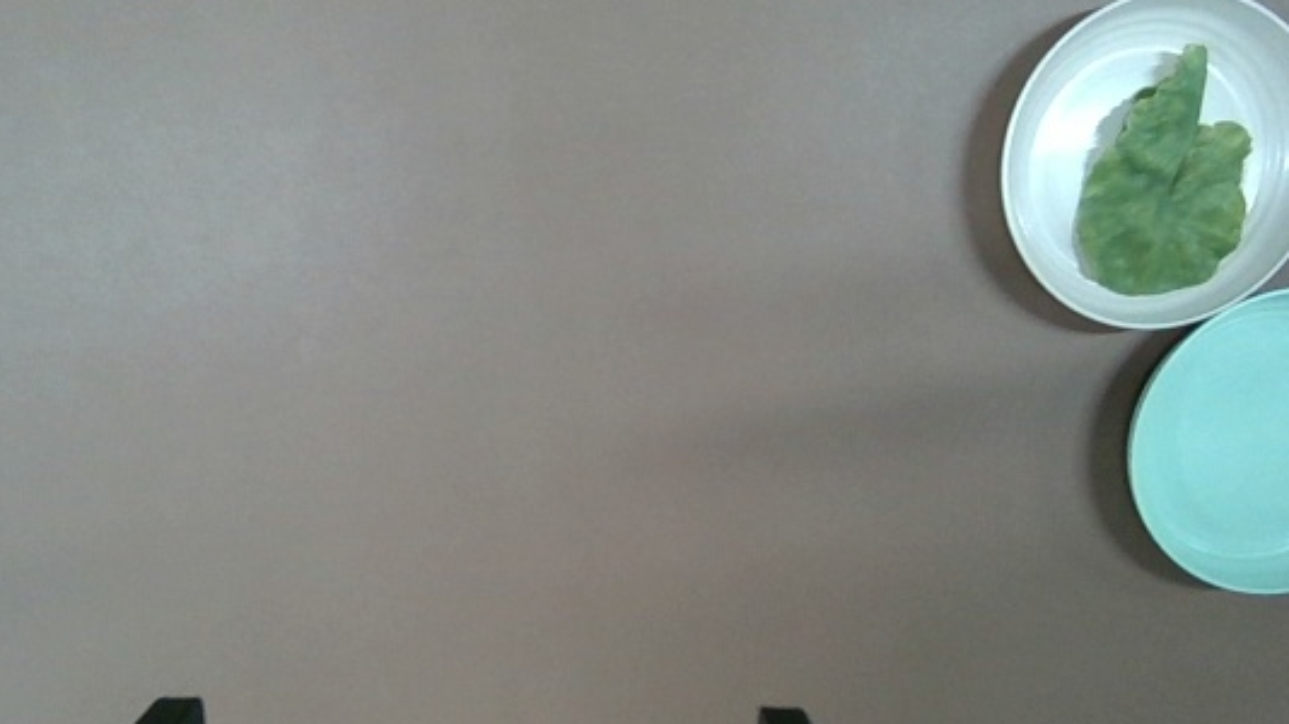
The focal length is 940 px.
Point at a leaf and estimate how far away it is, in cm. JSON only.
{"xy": [1164, 208], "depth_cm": 56.8}
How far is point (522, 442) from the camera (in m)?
0.60
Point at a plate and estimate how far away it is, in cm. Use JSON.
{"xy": [1217, 438], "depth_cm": 60.6}
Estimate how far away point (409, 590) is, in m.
0.62
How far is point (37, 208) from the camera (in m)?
0.57
